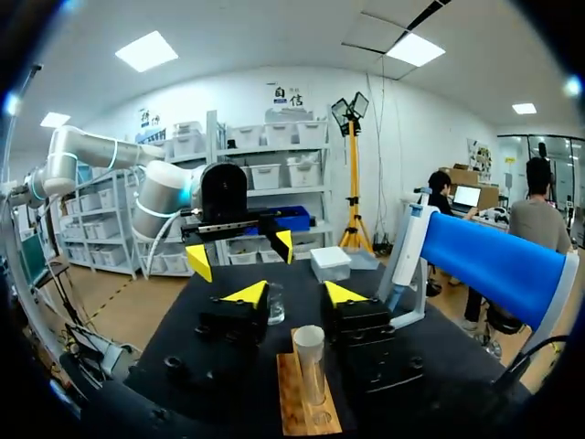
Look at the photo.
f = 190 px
Say which is more distant from the camera: point column 324, row 78 or point column 231, row 232.
A. point column 231, row 232 B. point column 324, row 78
Answer: B
How far off is point column 359, row 83 from whoever took this picture?
A. 404 centimeters B. 218 centimeters
Answer: B
Find the distance between point column 415, row 342 and point column 425, row 253.
A. 21 centimeters B. 40 centimeters
Answer: A
quick q: point column 377, row 124 farther from cam than point column 425, row 253?
A. No B. Yes
Answer: B
Are the camera and point column 444, row 116 separated by more than 500 centimeters?
A. Yes B. No
Answer: B
What's the depth of point column 415, row 342 in this frame?
A. 80 centimeters B. 27 centimeters C. 46 centimeters
Answer: B
Report the point-to-point distance between point column 231, row 232 and point column 444, row 116.
A. 397 centimeters B. 661 centimeters C. 239 centimeters D. 1101 centimeters
Answer: A
